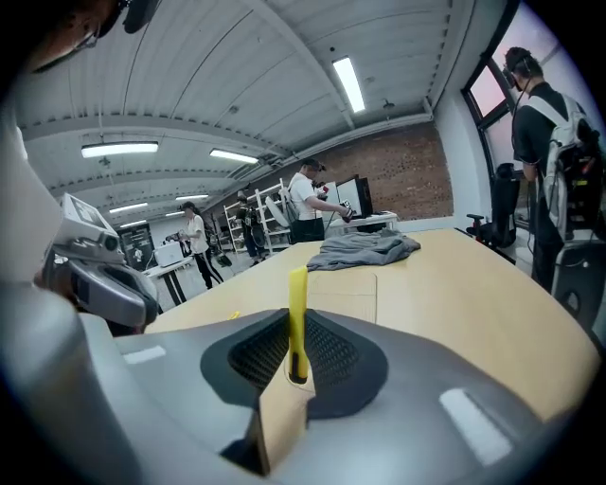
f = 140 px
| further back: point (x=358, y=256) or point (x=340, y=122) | Point (x=340, y=122) |
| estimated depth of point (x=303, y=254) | 763 mm |
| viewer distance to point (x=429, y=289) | 253 mm |
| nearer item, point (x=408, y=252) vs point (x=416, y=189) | Point (x=408, y=252) |
